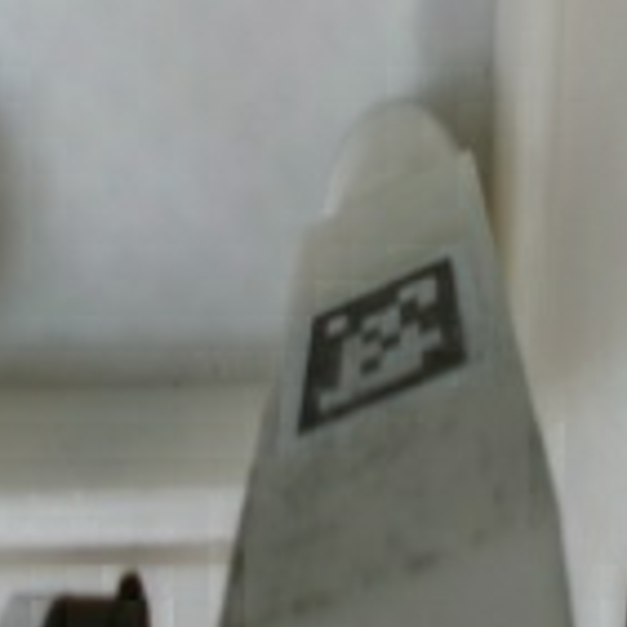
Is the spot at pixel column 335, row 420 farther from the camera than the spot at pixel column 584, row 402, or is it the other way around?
spot at pixel column 584, row 402
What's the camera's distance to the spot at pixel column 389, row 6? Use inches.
5.4
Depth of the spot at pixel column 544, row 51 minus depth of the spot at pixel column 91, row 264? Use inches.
-1.6
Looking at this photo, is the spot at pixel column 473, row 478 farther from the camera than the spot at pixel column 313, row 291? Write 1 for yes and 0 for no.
0
